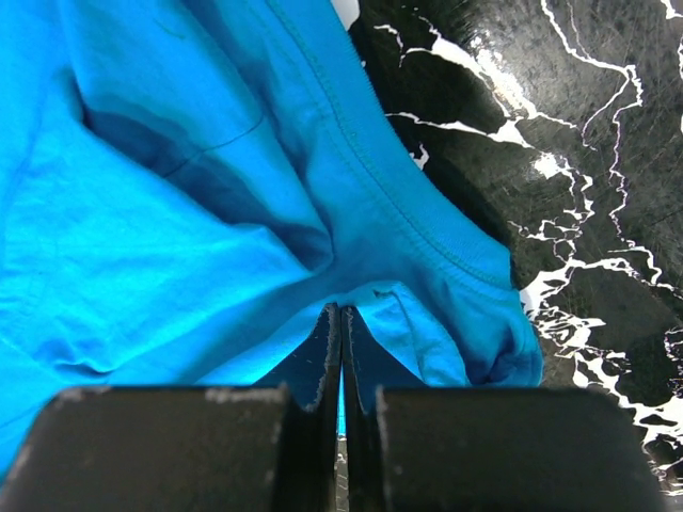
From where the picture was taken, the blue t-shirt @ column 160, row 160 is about 14.9 cm away.
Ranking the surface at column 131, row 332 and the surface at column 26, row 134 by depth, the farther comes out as the surface at column 131, row 332.
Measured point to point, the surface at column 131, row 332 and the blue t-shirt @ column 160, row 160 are 10.2 cm apart.
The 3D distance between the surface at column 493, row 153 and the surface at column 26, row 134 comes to 16.4 cm.
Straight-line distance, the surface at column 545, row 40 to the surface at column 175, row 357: 21.6 cm.
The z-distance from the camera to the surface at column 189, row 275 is 18.0 cm.
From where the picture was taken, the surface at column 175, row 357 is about 22.4 cm away.
